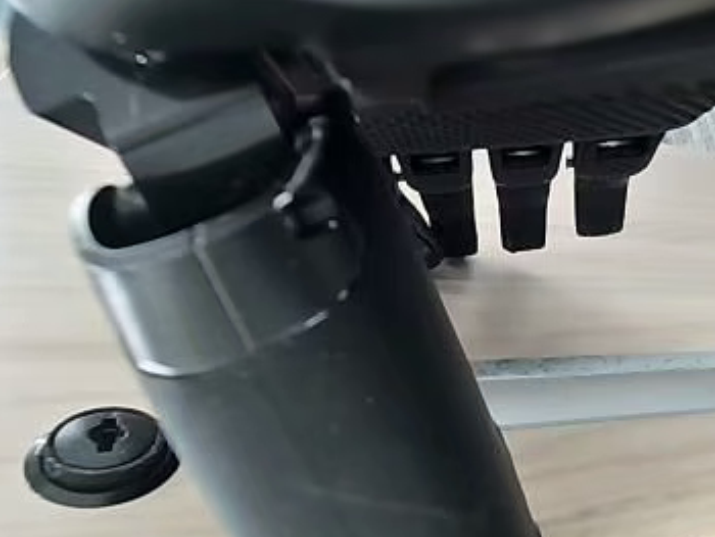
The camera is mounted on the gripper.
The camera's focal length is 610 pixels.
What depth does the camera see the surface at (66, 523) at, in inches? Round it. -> Around 4in.
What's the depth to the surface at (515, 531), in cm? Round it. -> Around 7cm.
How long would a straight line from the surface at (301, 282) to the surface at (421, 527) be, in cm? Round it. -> Around 3cm.
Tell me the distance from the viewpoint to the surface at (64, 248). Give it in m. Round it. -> Around 0.17m.
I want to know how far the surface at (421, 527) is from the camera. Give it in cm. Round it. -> Around 6cm.
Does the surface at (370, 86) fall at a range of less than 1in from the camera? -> No.
